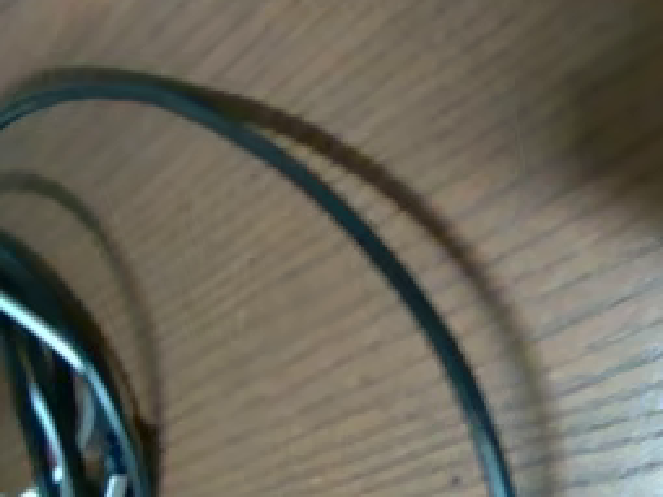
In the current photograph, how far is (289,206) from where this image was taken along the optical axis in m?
0.180

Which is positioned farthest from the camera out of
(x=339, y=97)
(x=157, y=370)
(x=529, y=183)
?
(x=157, y=370)

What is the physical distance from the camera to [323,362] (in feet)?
0.597

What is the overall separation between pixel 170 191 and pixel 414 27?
74 millimetres

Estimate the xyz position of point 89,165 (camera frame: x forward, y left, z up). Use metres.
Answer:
(0.217, 0.058, 0.020)

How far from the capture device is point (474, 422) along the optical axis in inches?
6.25

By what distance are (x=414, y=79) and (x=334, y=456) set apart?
0.083m

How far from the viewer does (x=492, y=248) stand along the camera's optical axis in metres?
0.153

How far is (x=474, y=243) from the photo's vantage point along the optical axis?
155 mm

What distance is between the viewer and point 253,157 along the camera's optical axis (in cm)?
18.3

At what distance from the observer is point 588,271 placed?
0.466 feet

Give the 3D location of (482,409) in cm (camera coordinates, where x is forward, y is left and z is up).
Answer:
(15.9, -2.9, -3.1)

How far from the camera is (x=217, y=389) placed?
0.203 meters

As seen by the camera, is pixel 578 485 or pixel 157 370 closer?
pixel 578 485

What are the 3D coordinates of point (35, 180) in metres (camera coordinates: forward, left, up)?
(0.231, 0.076, 0.017)

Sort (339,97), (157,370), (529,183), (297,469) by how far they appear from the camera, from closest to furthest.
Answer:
(529,183) → (339,97) → (297,469) → (157,370)

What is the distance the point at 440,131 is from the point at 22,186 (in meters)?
0.128

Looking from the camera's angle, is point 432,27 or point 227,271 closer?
point 432,27

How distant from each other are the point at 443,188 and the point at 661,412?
0.184 ft

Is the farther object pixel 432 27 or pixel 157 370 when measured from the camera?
pixel 157 370

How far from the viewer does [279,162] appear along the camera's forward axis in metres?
0.176

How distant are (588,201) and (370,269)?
1.89 inches

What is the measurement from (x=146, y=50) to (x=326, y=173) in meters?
0.055
